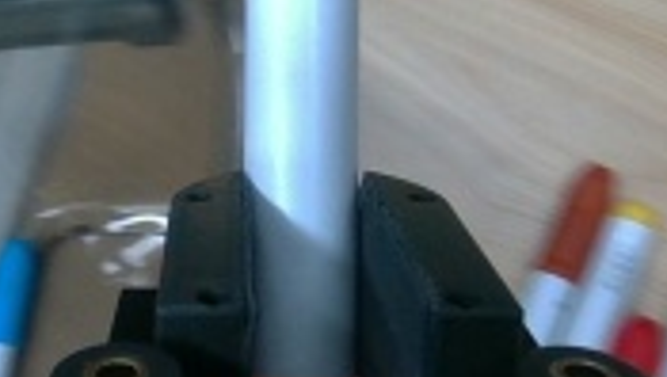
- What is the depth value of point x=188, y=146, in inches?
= 14.4
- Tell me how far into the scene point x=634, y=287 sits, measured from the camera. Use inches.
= 11.7
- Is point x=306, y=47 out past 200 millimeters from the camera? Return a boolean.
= False
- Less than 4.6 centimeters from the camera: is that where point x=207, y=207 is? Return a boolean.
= False
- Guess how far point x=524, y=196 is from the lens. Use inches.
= 13.0
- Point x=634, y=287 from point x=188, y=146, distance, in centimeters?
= 18.7
